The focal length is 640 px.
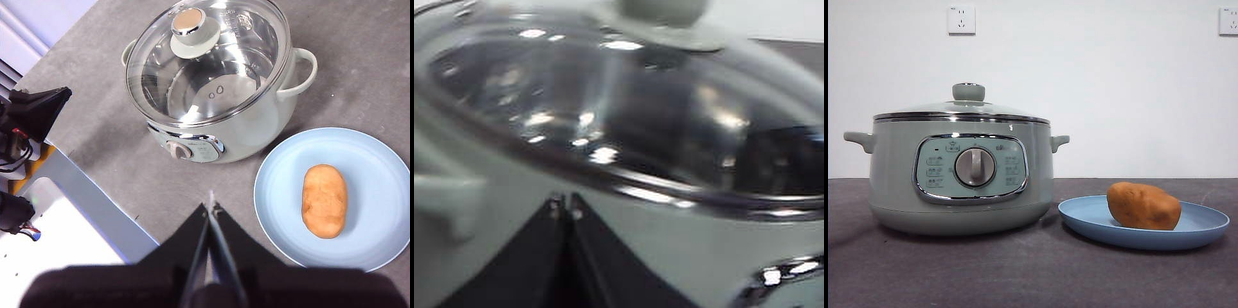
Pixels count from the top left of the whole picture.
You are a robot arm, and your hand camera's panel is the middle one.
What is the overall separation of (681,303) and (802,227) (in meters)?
0.16

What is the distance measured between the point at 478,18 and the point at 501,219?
0.16 m

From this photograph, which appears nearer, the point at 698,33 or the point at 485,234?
the point at 485,234

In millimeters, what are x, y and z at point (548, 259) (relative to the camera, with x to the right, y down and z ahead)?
(-11, 16, 102)

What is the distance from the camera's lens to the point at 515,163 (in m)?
0.23

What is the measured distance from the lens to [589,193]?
0.22m

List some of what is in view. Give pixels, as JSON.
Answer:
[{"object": "steamer", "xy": [525, 212]}]

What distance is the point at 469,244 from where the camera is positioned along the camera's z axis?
0.24 metres

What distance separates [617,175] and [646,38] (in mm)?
101

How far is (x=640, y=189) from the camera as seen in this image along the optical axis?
223mm

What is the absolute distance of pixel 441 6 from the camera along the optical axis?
0.34 m

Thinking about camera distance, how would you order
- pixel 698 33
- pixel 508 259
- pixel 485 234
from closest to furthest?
pixel 508 259
pixel 485 234
pixel 698 33

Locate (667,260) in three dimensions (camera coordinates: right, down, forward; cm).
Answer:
(1.6, 3.6, 22.9)

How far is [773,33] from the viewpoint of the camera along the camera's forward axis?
109.5 centimetres

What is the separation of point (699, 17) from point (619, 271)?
22.5cm

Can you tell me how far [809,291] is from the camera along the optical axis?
9.72 inches

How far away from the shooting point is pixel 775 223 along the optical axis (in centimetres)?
23.5
